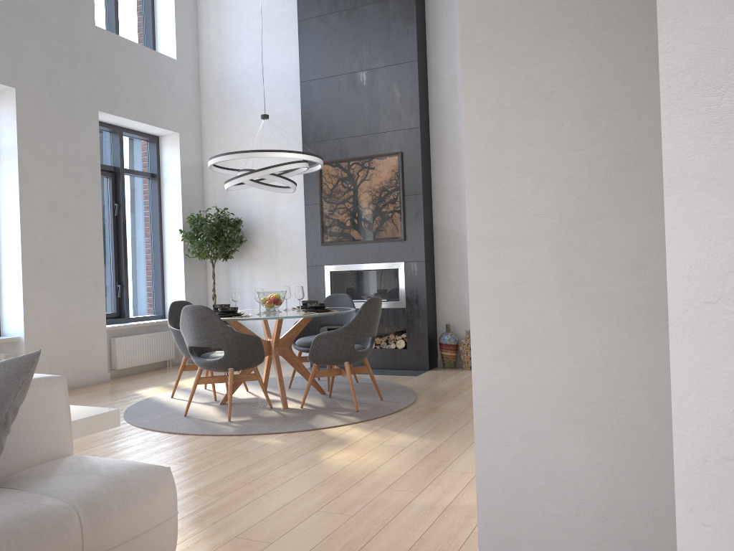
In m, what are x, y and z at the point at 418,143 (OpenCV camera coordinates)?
(0.57, -1.45, 6.99)

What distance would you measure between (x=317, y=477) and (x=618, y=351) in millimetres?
1946

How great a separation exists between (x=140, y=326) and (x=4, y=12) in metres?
3.55

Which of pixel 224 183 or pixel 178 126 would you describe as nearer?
pixel 224 183

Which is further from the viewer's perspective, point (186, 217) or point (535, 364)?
point (186, 217)

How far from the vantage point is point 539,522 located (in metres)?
2.09

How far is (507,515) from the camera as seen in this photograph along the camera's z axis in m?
2.13

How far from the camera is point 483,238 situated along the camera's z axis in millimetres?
2150

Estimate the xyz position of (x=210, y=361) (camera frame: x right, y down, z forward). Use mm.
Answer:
(-1202, 663, 4880)

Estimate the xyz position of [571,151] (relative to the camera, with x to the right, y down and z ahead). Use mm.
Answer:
(652, -394, 2025)

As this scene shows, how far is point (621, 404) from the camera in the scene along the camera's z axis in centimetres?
197

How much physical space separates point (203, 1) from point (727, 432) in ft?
30.1

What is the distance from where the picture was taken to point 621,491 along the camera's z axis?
77.9 inches

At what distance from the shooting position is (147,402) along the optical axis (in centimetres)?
568

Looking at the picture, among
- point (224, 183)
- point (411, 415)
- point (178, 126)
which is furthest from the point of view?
point (178, 126)

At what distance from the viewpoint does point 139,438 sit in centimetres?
440

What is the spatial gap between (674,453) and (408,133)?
21.4 feet

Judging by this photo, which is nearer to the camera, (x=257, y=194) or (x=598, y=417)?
(x=598, y=417)

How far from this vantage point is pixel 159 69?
7935 millimetres

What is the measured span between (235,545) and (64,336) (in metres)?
4.78

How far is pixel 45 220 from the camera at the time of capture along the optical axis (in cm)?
639

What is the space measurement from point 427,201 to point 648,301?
5259 millimetres

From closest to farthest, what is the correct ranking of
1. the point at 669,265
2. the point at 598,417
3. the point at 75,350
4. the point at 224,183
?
the point at 669,265, the point at 598,417, the point at 224,183, the point at 75,350
